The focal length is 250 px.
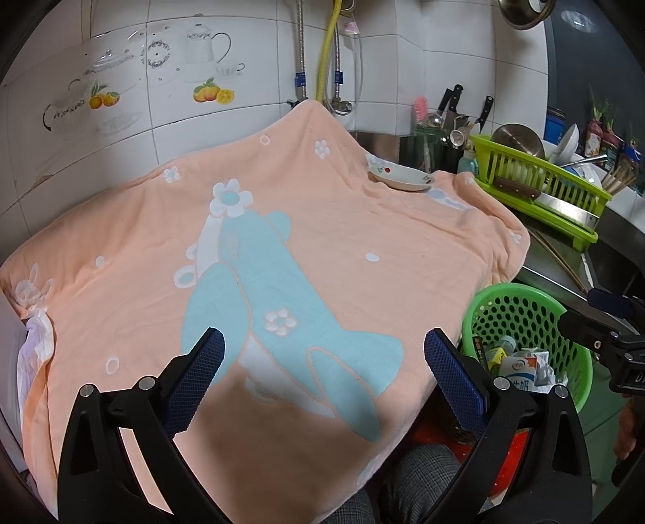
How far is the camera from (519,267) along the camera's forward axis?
347mm

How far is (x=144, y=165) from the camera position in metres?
0.37

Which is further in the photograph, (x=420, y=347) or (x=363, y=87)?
(x=363, y=87)

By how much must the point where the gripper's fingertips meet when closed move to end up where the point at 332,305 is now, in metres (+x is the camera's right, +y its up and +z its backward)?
(0.009, -0.018, -0.161)

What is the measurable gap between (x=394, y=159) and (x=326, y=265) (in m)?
0.55

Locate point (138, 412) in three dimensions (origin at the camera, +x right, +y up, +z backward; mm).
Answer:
(-53, -43, -45)

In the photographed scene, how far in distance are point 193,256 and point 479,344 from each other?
1.591ft

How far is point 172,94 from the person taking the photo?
341mm

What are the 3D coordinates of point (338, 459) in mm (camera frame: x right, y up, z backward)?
(11, -158, -151)

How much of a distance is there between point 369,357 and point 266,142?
516 millimetres

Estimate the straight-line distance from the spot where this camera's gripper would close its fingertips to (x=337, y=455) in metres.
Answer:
0.12

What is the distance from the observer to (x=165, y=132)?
14.59 inches

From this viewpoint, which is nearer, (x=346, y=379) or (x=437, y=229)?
(x=346, y=379)

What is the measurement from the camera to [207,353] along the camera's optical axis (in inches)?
3.39

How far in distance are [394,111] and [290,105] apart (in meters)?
0.33

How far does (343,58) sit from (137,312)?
0.82 m

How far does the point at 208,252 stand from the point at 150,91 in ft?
1.15

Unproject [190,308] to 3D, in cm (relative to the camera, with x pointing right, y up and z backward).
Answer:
(-17.3, -6.2, -28.3)

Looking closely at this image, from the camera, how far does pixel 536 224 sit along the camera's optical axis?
47.5cm

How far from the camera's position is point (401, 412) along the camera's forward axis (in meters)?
0.18

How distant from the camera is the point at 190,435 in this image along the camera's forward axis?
155 mm

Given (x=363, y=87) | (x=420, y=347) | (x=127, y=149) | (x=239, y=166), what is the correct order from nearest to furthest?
1. (x=420, y=347)
2. (x=127, y=149)
3. (x=239, y=166)
4. (x=363, y=87)

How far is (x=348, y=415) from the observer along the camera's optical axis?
0.18 metres

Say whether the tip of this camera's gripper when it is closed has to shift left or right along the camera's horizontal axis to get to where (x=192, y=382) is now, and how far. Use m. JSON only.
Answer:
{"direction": "left", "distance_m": 0.047}

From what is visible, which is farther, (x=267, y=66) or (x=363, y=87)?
(x=363, y=87)

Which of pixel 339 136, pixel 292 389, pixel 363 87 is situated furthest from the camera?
pixel 363 87

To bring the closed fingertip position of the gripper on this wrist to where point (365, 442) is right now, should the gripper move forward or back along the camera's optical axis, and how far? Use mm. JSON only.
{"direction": "forward", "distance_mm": 32}
